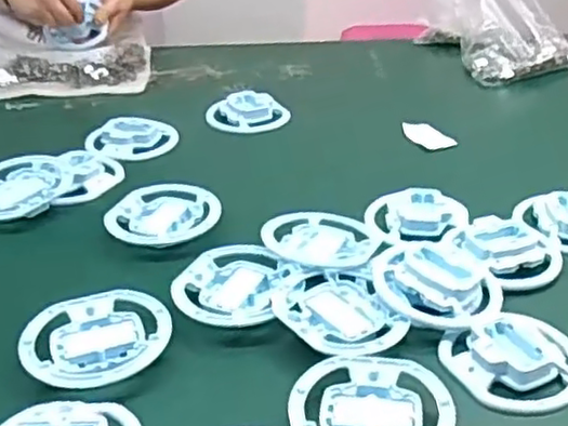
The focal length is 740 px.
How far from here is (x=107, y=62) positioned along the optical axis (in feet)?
3.666

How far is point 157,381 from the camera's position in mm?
539

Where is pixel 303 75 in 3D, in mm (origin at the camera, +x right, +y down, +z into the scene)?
(31, -216, 1153)

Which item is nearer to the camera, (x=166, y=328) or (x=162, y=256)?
(x=166, y=328)

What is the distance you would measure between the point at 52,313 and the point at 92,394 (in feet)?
0.322

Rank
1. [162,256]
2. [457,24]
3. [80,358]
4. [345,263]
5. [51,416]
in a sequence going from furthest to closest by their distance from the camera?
[457,24], [162,256], [345,263], [80,358], [51,416]

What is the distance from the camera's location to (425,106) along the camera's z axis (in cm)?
104.1

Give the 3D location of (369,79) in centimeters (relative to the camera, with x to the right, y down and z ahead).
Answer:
(13.3, -20.8, 113.7)

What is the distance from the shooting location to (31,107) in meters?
1.062

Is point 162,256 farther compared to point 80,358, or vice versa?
point 162,256

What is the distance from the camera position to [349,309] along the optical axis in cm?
59.3

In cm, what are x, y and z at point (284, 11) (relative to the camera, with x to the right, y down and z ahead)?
(0.0, -62.2, 226.8)

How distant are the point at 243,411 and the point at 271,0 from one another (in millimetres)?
1900

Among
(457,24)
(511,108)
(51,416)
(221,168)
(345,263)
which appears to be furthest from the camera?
(457,24)

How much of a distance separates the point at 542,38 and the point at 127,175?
0.682 metres

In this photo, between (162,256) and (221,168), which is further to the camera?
(221,168)

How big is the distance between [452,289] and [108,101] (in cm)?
65.1

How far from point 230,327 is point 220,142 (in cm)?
39.7

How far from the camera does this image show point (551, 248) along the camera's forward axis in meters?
0.676

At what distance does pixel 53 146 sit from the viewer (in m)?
1.048

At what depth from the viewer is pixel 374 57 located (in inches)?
48.73

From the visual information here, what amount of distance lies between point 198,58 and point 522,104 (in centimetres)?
55.7

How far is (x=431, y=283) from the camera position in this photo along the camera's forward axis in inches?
23.24
